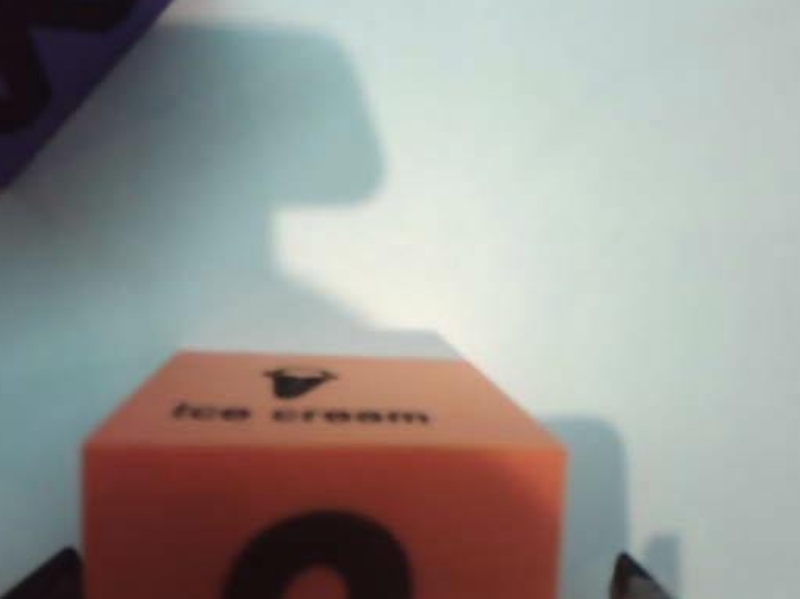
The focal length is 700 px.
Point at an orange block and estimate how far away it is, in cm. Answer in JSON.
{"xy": [294, 511], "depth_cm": 7.1}
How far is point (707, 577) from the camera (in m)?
0.135
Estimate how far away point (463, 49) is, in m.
0.119
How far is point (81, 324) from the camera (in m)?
0.115
